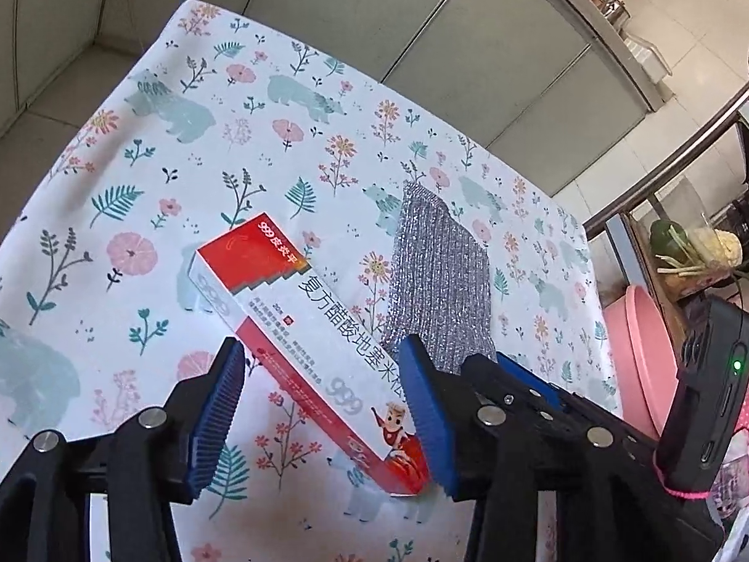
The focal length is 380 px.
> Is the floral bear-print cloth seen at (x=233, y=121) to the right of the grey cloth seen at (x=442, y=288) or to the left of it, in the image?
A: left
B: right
A
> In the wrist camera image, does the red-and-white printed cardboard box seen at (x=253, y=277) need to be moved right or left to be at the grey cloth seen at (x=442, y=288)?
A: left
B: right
B
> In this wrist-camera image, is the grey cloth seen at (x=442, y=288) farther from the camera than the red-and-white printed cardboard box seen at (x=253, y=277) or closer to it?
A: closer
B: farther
B
